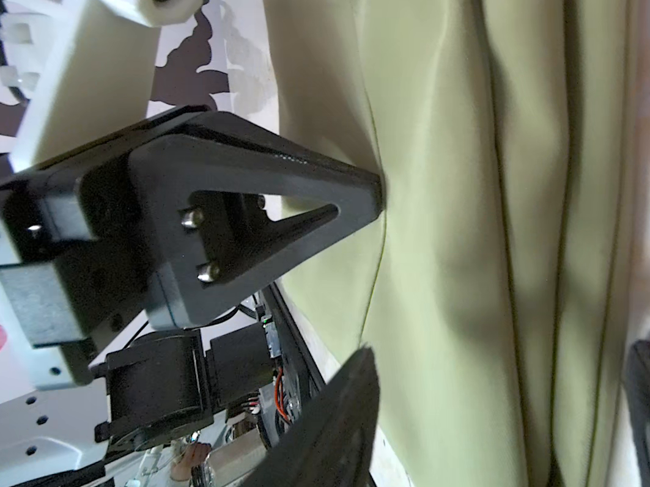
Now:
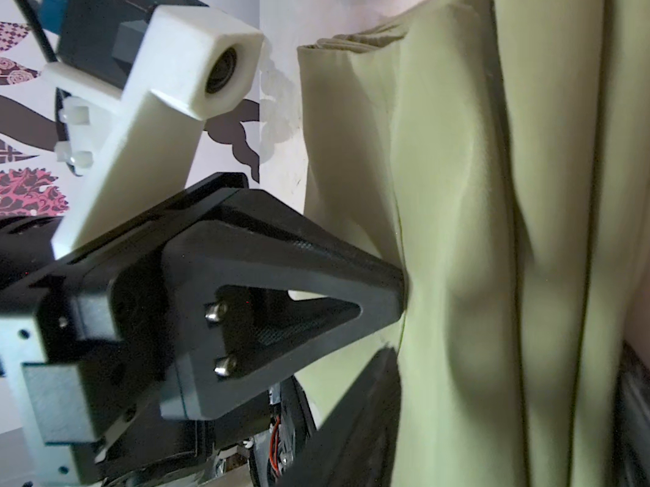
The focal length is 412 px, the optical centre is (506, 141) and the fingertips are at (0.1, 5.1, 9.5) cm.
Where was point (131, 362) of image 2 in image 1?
[110, 267]
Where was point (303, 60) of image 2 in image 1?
out of view
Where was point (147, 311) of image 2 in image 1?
[120, 216]
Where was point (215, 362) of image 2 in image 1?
[197, 269]
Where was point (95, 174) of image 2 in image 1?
[44, 87]
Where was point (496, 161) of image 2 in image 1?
[469, 10]
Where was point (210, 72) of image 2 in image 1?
out of view
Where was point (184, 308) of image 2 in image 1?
[159, 216]
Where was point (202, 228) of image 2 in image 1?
[168, 140]
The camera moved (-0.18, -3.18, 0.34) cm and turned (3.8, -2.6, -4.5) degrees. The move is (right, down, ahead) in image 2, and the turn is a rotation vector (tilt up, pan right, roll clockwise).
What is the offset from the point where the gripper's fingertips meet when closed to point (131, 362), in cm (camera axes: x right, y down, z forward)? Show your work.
Same point in image 1: (110, 267)
Lens distortion: small
Corrected for the turn = (110, 267) rotated by (-3.8, 2.6, 4.5) degrees = (128, 261)
Disparity in y = 261 − 362 = -101 px
Pixels from centre = 261 − 141 = 120 px
Depth = (focal length × move down − pixels from centre × move ahead) ÷ disparity = (412 × (-3.18) − 120 × 0.34) ÷ (-101) = (-1310.16 − 40.8) ÷ (-101) = -1350.96 ÷ (-101) = 13.4 cm
Right of the camera ≈ -12.2 cm
Down from the camera ≈ 6.7 cm
Offset = (right, down, depth) − fingertips = (-12.2, 6.7, 13.4) − (0.1, 5.1, 9.5) = (-12.3, 1.6, 3.9) cm
Would closing now pinch that exact spot? no
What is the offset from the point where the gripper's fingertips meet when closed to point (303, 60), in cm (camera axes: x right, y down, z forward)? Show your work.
Same point in image 1: out of view, so can't triangulate
Depth ≈ 19.3 cm
Right of the camera ≈ -9.5 cm
Down from the camera ≈ -3.5 cm
Offset = (right, down, depth) − fingertips = (-9.5, -3.5, 19.3) − (0.1, 5.1, 9.5) = (-9.6, -8.6, 9.8) cm
Would closing now pinch that exact spot? no
